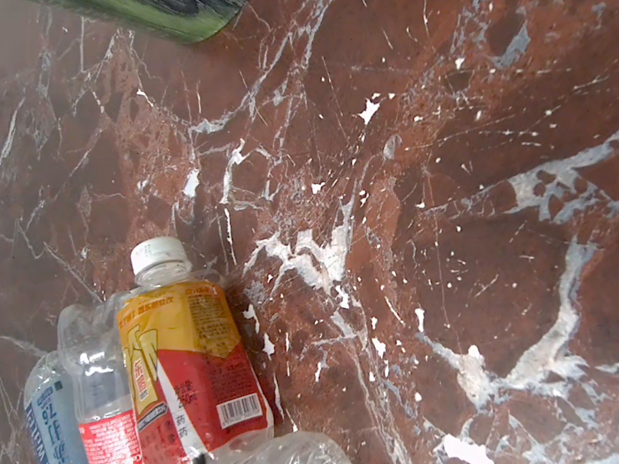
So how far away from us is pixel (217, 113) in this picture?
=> 320 mm.
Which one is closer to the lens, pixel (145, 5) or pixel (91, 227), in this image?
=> Pixel (145, 5).
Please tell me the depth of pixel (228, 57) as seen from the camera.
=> 313 mm.
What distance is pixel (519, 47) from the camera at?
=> 176 mm.
